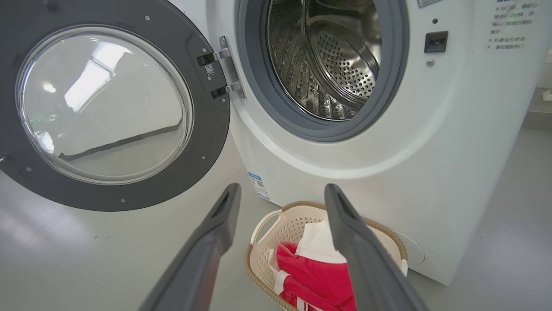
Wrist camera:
The estimated depth of point (143, 123) from the camera is forty-five centimetres.
Of point (300, 145) and point (393, 111), the more distant from the viewpoint is point (300, 145).
Between point (367, 165) and point (495, 83), the more distant from the lens is point (367, 165).
In the depth comparison of point (286, 165) and point (490, 21), the closer one is point (490, 21).
